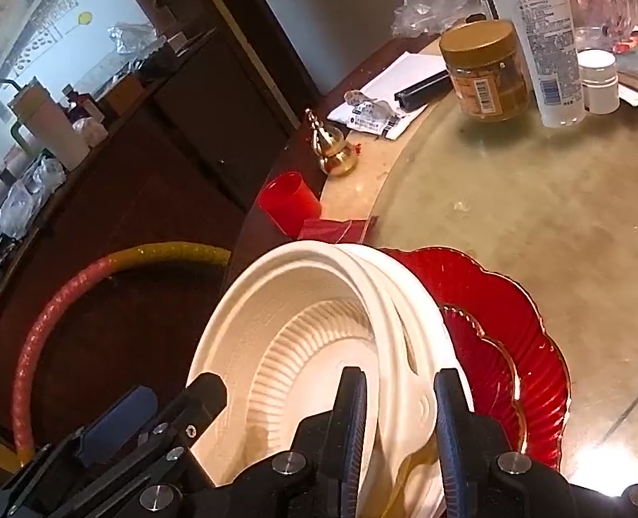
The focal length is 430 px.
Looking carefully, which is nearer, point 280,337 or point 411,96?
point 280,337

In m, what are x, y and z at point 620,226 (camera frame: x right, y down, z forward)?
(0.215, -0.026, 0.259)

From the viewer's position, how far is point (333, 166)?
18.40 inches

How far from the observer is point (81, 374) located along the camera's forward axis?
841 mm

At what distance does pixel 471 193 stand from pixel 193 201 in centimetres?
95.8

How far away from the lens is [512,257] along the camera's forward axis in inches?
11.53

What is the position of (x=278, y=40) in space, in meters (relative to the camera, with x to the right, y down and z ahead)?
(-0.182, -0.822, 1.494)

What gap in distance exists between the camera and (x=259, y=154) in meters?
1.443

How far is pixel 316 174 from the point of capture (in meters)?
0.497

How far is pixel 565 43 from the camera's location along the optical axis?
0.263 meters

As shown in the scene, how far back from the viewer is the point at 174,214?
1.116 meters

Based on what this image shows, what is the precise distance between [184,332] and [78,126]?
1.931ft

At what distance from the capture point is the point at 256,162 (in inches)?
55.99

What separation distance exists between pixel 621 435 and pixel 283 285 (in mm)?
201

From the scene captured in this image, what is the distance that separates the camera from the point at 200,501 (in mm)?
76

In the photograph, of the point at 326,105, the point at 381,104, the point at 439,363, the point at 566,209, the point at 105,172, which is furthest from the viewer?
the point at 105,172

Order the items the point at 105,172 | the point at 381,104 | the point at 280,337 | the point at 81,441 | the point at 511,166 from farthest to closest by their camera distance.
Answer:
1. the point at 105,172
2. the point at 381,104
3. the point at 511,166
4. the point at 280,337
5. the point at 81,441

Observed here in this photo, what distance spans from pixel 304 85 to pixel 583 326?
1.590 metres

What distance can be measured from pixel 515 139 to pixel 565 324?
204 millimetres

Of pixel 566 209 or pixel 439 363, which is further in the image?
pixel 566 209

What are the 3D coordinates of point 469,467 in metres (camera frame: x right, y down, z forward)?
(0.028, 0.041, 0.075)

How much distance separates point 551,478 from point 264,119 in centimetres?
152.9

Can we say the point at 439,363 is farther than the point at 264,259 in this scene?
No
